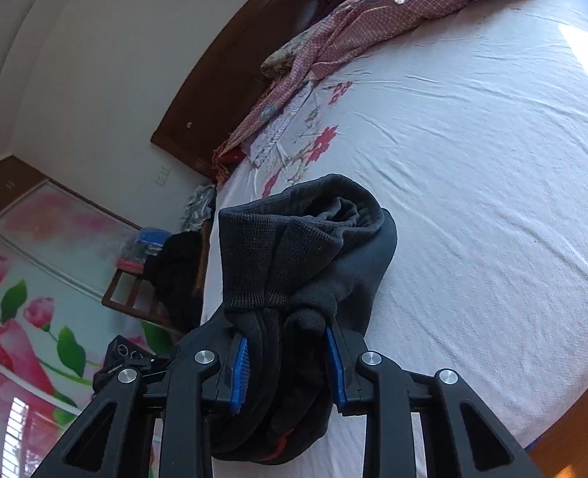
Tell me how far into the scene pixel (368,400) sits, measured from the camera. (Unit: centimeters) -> 6.1 cm
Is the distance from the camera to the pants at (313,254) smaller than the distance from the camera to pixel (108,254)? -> yes
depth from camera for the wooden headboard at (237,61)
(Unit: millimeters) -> 1500 mm
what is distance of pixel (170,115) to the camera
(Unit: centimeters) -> 162.4 cm
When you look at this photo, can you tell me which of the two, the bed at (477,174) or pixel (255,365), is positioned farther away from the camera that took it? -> the bed at (477,174)
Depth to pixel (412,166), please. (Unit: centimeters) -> 29.9 cm
